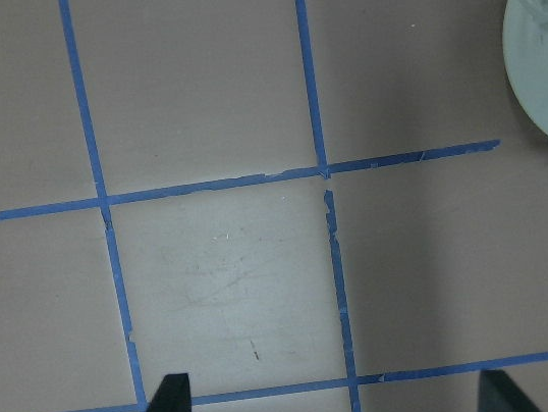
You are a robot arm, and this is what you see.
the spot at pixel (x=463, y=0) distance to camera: 47 centimeters.
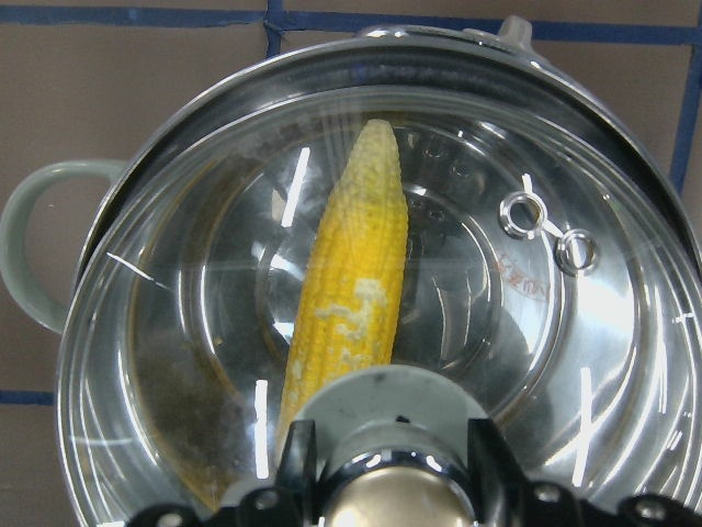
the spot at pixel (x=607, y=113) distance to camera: 17 centimeters.
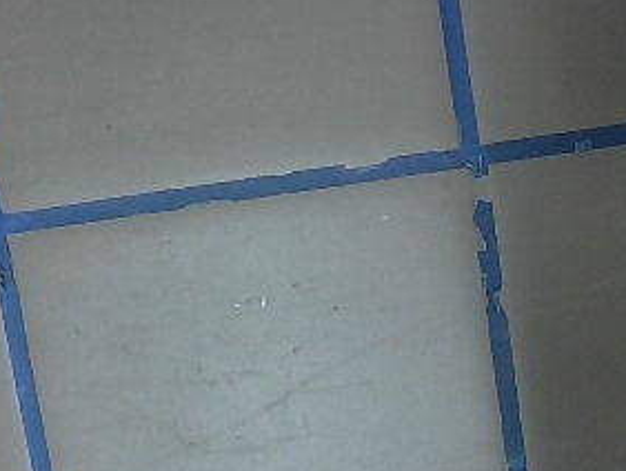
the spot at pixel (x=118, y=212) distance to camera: 52 centimeters.
